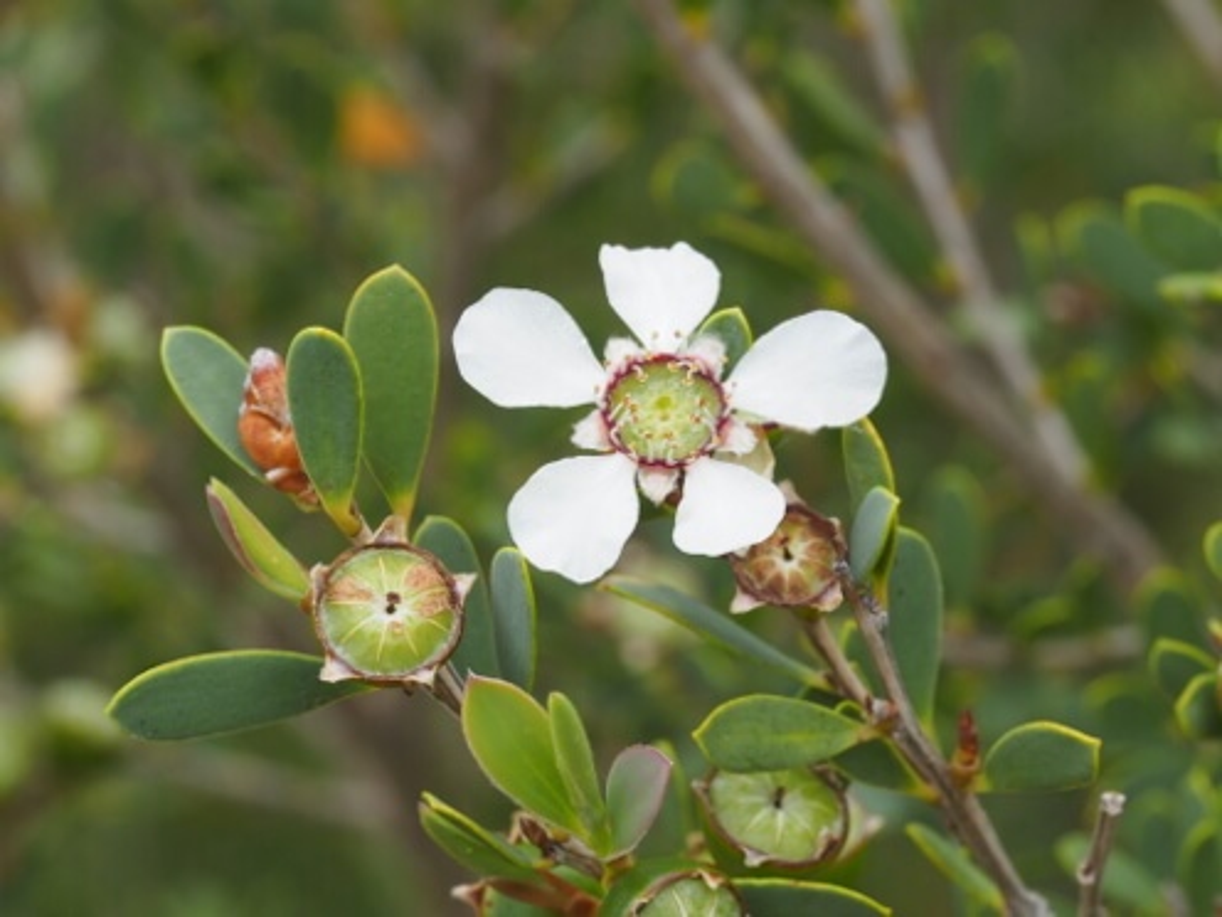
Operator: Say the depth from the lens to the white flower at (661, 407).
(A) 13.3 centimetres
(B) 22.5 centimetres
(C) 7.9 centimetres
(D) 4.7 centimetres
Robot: (A)
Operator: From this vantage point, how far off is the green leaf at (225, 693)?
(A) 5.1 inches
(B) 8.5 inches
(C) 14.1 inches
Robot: (A)
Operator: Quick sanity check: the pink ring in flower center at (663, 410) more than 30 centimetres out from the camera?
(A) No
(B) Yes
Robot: (A)
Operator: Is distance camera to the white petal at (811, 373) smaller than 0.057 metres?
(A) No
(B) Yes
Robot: (A)
